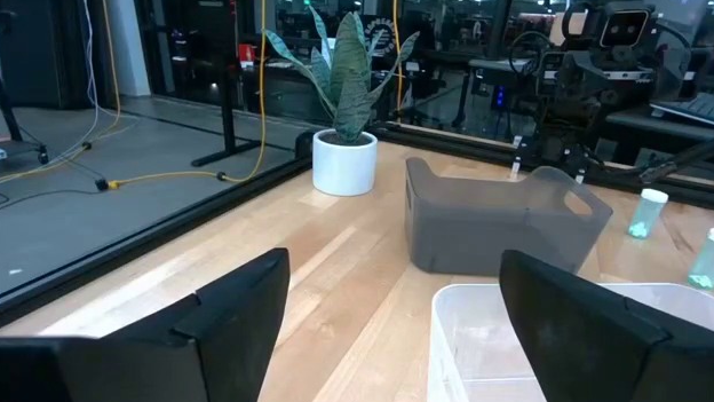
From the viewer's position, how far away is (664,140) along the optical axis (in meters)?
0.859

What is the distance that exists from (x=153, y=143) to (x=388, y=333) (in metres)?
3.038

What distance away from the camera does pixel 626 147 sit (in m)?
0.923

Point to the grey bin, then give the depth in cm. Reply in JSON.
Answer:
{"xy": [502, 217], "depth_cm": 34.5}

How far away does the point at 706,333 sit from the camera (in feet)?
0.199

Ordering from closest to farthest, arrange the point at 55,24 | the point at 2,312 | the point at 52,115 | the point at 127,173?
the point at 2,312, the point at 127,173, the point at 55,24, the point at 52,115

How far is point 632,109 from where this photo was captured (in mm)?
950

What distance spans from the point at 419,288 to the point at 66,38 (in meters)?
3.890

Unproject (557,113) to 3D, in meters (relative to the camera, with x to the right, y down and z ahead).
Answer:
(0.349, -0.151, 0.637)

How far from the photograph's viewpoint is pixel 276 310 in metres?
0.098

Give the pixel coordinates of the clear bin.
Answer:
(486, 339)

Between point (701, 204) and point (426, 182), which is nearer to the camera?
point (426, 182)

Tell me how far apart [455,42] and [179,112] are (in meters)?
2.664

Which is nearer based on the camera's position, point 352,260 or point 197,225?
point 352,260

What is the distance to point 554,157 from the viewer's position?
0.663 meters

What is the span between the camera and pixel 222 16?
2405 millimetres

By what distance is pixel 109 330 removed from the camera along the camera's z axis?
290mm

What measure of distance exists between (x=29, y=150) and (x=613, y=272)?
3071 mm

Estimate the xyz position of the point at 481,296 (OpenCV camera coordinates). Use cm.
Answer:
(8.1, 6.2, 24.0)
